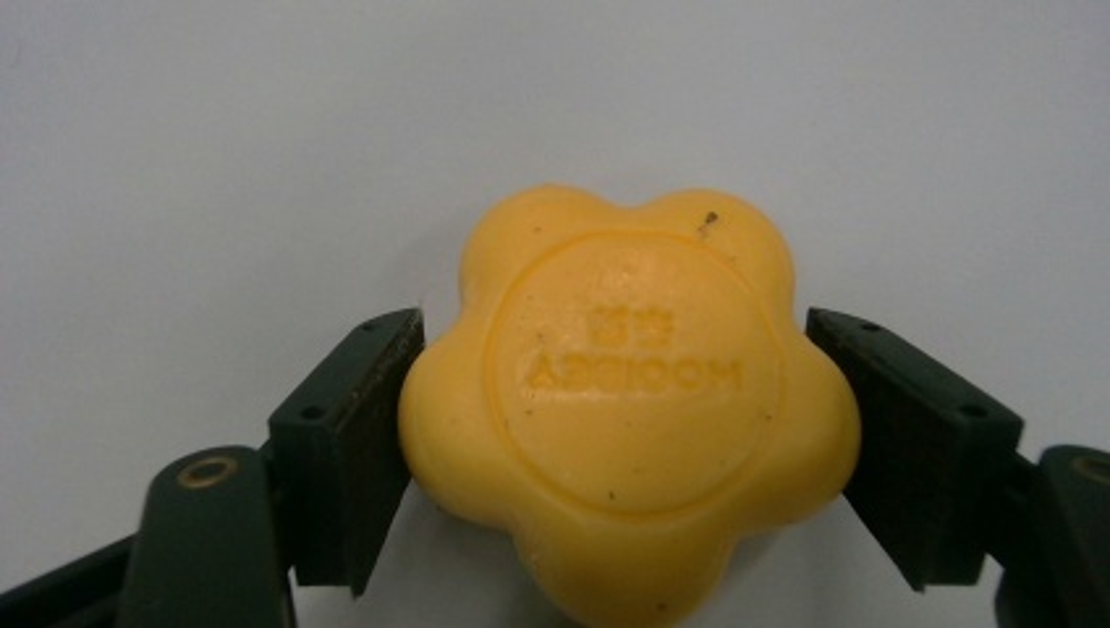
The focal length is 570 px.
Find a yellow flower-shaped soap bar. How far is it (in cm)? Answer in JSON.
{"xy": [629, 422], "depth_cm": 6.3}
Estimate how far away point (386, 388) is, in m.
0.07
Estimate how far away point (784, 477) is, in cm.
6.4
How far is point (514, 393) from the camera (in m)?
0.06
